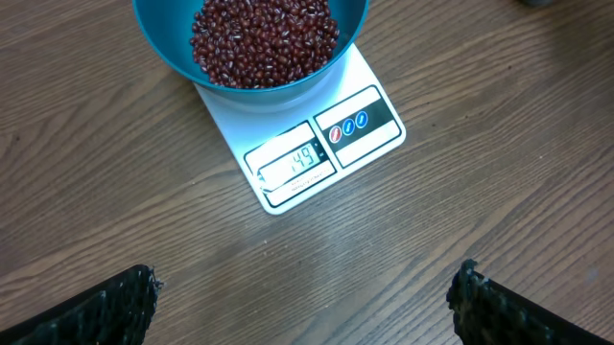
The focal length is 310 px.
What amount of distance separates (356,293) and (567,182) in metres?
0.241

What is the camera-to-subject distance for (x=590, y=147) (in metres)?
0.317

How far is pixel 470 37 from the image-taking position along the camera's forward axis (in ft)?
1.096

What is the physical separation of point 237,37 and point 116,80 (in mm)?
143

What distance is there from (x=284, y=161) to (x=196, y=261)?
122 mm

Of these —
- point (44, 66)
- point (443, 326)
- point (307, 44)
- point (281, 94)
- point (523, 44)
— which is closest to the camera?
point (281, 94)

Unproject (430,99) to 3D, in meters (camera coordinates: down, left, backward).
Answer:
(-0.076, -0.126, -0.320)

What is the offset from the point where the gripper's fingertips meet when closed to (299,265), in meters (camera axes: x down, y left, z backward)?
(0.052, 0.007, -0.192)

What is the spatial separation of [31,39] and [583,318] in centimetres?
60.8

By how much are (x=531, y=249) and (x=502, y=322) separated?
28.2 cm

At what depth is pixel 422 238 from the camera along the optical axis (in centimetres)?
29.6

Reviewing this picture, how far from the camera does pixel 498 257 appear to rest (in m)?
0.295

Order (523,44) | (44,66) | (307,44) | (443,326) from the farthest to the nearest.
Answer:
(523,44) > (44,66) > (443,326) > (307,44)

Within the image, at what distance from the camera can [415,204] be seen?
30.1 centimetres

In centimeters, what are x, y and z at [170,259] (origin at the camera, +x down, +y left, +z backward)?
(7.9, 12.7, -28.4)

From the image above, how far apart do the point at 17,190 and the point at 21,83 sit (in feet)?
0.354

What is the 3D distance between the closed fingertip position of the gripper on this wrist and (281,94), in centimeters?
15.9

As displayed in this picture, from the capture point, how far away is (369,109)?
29.5 centimetres

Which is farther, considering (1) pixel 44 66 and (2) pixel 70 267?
(1) pixel 44 66

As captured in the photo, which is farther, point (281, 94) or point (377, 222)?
point (377, 222)

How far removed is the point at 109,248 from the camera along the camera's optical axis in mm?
284

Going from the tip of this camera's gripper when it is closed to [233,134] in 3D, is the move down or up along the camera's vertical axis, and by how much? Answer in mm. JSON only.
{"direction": "up", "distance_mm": 69}

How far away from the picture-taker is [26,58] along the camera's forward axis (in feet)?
1.027

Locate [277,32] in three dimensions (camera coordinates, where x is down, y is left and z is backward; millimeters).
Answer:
(-118, 26, -260)

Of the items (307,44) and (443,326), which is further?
(443,326)

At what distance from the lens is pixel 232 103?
27.4 centimetres

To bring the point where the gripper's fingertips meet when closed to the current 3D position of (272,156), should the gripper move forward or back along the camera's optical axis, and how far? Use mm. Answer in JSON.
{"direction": "forward", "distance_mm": 189}
